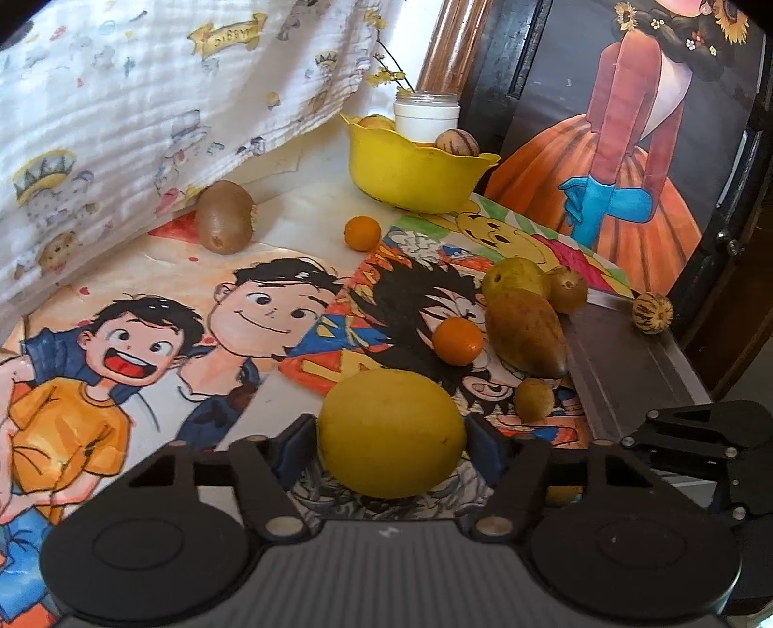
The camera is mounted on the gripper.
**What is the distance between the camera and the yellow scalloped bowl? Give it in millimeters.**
approximately 385 millimeters

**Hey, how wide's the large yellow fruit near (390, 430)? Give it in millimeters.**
approximately 53 millimeters

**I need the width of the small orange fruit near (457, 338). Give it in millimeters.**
approximately 32 millimeters

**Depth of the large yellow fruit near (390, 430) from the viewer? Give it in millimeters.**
approximately 117 millimeters

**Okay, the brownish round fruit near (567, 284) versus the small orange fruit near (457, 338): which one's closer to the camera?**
the small orange fruit

